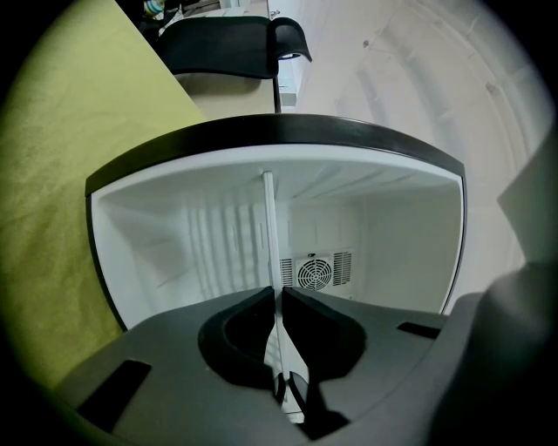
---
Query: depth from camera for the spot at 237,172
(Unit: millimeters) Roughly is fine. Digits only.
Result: 96
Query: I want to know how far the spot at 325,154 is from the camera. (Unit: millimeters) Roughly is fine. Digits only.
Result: 68
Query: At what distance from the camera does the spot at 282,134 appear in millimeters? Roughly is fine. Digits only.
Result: 64
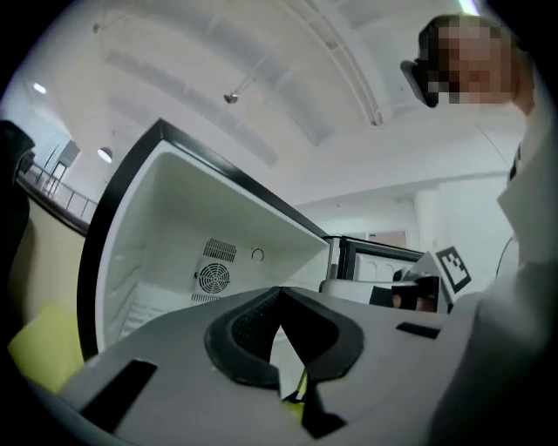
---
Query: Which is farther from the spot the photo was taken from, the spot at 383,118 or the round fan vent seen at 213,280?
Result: spot at 383,118
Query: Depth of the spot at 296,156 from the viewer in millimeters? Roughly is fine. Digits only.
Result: 2830
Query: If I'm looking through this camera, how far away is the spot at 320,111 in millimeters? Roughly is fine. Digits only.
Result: 1764
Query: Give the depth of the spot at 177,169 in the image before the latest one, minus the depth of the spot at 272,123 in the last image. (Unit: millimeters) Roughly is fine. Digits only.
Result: -2105
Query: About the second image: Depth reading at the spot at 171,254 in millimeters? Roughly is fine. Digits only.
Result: 248
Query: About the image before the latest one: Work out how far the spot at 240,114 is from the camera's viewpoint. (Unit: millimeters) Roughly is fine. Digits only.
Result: 401
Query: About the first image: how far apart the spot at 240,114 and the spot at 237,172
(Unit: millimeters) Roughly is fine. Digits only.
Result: 488
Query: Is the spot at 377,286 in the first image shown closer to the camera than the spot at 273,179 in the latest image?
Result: yes
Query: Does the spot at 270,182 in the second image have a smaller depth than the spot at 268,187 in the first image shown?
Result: no
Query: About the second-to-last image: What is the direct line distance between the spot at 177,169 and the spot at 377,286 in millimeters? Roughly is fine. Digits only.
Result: 379
